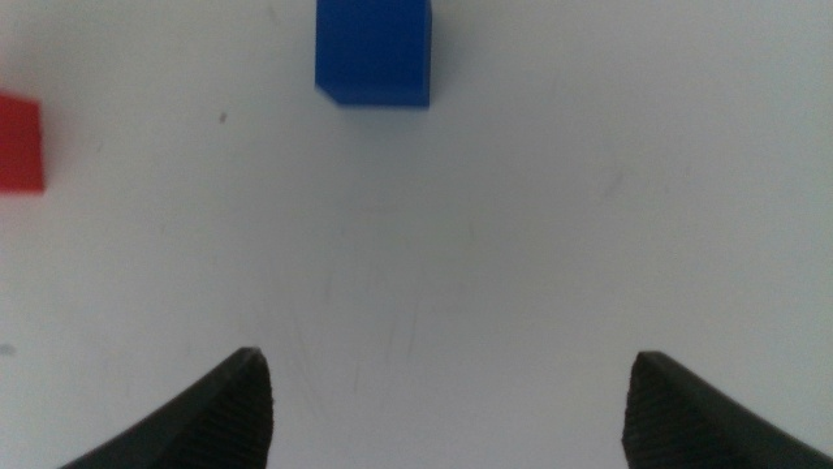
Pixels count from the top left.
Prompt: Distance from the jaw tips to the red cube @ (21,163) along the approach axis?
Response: ~19 centimeters

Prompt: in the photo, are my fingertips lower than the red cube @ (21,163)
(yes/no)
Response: yes

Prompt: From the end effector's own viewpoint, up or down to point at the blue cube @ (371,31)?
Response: up

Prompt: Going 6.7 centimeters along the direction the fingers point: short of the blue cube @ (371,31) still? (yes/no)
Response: yes

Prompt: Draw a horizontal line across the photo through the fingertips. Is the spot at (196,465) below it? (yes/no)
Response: yes

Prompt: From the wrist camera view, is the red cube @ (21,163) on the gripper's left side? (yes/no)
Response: yes

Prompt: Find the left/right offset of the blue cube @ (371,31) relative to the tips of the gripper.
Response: 3 centimeters left

